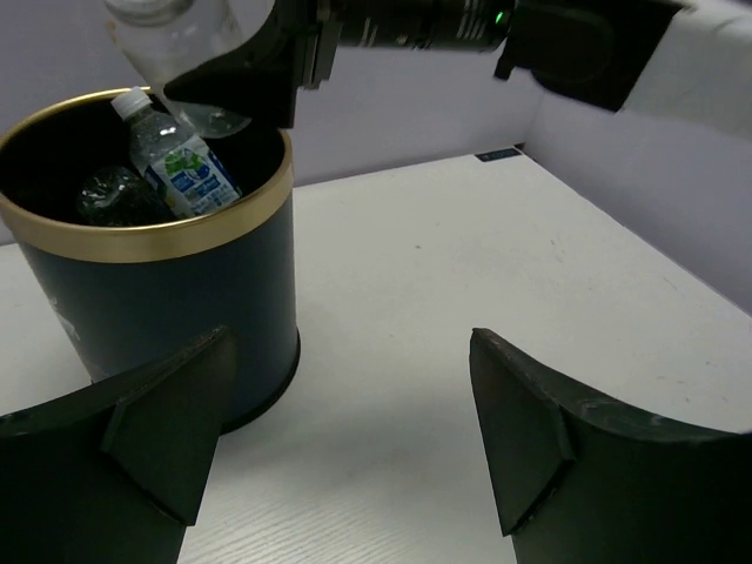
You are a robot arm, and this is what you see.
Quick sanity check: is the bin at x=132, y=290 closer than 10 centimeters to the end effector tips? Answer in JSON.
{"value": false}
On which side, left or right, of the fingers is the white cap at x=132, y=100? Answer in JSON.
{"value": "left"}
